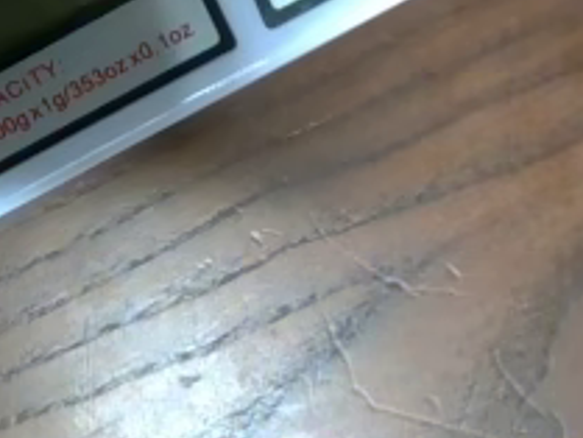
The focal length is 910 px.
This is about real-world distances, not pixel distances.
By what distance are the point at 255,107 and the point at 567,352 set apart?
7.8 centimetres

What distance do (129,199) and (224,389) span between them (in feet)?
0.135

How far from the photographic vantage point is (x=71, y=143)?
5.48 inches

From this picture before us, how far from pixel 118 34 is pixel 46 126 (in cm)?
1.8

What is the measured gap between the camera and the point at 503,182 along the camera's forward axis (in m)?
0.178

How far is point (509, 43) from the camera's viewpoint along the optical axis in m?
0.172

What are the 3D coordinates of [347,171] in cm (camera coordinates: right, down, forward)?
(0.9, -0.9, 17.0)

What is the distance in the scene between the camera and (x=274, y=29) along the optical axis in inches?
5.68

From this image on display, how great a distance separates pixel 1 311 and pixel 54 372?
0.016m

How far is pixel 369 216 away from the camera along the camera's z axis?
173mm

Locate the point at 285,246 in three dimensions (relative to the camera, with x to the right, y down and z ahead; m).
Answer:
(-0.002, 0.005, 0.170)

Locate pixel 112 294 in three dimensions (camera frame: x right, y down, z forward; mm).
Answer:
(-33, 14, 163)

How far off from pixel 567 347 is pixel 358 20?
0.081m

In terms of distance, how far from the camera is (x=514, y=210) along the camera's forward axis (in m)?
0.180

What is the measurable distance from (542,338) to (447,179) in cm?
3.8

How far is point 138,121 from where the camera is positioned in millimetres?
142

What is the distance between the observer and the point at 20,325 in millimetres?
160

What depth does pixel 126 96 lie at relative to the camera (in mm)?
140
